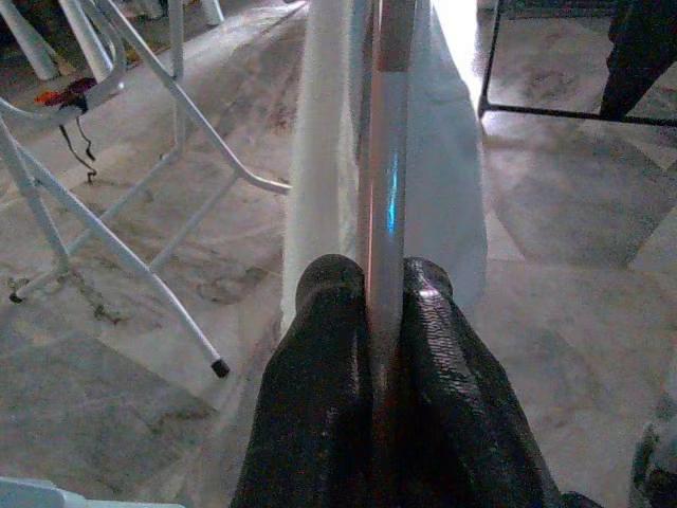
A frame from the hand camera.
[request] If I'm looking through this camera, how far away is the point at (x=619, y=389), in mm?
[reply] 725 mm
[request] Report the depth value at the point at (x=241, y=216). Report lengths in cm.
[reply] 109.7 cm
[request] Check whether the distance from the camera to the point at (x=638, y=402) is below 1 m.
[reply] yes
